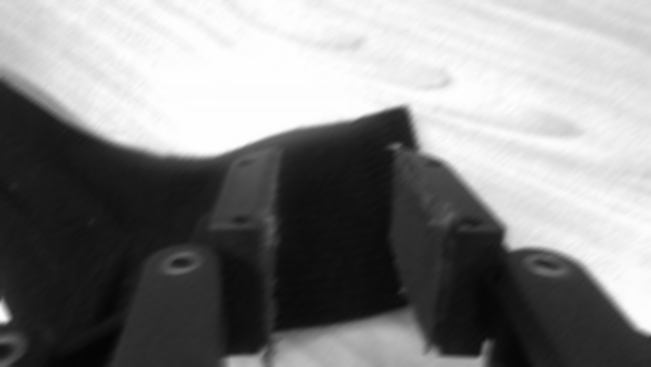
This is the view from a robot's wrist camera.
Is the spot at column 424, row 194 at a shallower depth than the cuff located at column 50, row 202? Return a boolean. true
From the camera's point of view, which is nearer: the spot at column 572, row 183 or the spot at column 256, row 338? the spot at column 256, row 338
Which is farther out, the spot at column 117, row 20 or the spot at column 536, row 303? the spot at column 117, row 20
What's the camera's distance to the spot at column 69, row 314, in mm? 157 millimetres
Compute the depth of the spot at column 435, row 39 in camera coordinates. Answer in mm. 206 millimetres
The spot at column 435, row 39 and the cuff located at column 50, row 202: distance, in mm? 174 millimetres
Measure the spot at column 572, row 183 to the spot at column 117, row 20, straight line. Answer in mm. 217 millimetres
